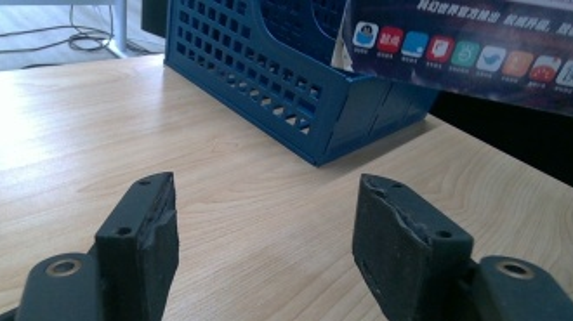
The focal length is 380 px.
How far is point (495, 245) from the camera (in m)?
0.33
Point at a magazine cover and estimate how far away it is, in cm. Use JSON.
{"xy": [518, 52], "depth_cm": 22.0}
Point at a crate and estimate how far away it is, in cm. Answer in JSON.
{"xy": [323, 108], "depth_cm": 33.6}
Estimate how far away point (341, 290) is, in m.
0.25
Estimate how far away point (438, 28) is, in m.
0.22
